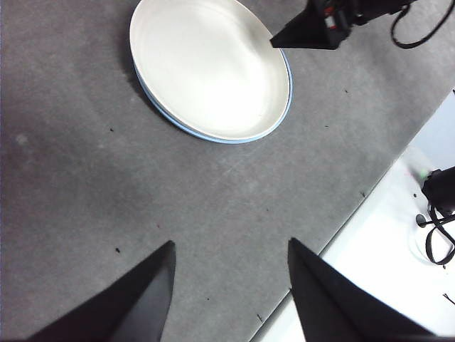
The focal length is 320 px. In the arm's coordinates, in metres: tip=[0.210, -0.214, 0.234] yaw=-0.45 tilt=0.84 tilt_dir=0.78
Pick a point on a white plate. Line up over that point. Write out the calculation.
White plate: at (210, 70)
Where the gripper would land: (157, 289)
Offset right in the picture: about 0.041 m
Offset up in the picture: about 0.256 m
Picture right, in the arm's axes = (cos(yaw), sin(yaw)) = (cos(-0.45), sin(-0.45)) = (0.900, -0.435)
Picture up, in the arm's axes = (-sin(yaw), cos(yaw)) = (0.435, 0.900)
Move = offset right * picture right + offset up * picture up = 0.041 * (0.900, -0.435) + 0.256 * (0.435, 0.900) = (0.148, 0.213) m
Goal = tip + move = (0.210, -0.214) + (0.148, 0.213) = (0.358, -0.001) m
Distance to move = sqrt(0.148^2 + 0.213^2) = 0.259 m
Lined up to begin with (within 0.02 m)? 0.259 >= 0.02, so no
